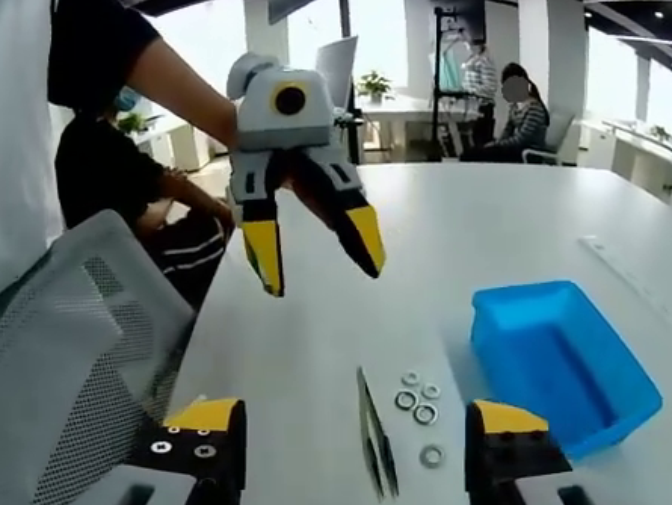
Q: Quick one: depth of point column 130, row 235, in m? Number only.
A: 0.287
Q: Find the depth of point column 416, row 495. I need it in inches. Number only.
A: 6.3
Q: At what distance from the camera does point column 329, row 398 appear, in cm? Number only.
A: 23.8
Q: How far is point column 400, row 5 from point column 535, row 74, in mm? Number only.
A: 2016
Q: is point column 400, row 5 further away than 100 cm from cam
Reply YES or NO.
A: YES
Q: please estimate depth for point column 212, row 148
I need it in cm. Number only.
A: 434.1
